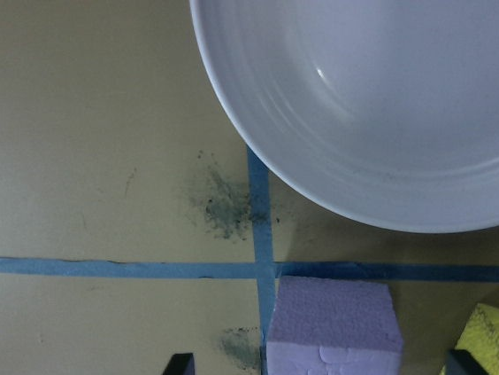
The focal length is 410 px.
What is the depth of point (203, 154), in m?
0.208
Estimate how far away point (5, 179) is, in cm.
22.4
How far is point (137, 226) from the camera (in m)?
0.226
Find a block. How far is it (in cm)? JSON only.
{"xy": [333, 343], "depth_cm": 17.1}
